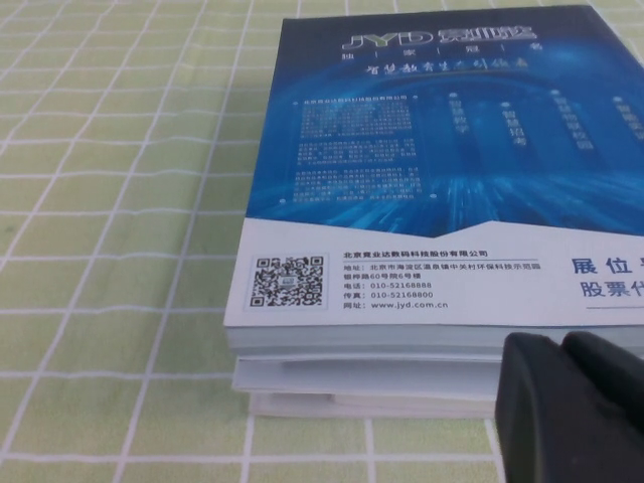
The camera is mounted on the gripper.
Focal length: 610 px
The camera sees the surface at (x=228, y=275) at a depth of 32.4 cm.
From the lens, the surface at (x=440, y=206) is about 26.9 cm away.
Of the two, the surface at (x=182, y=197) and the surface at (x=188, y=99), the farther is the surface at (x=188, y=99).
Comparing the surface at (x=159, y=232) and the surface at (x=66, y=340), the more distant object is the surface at (x=159, y=232).
Going straight from the surface at (x=66, y=340) to the surface at (x=188, y=99) covers 24.6 cm.
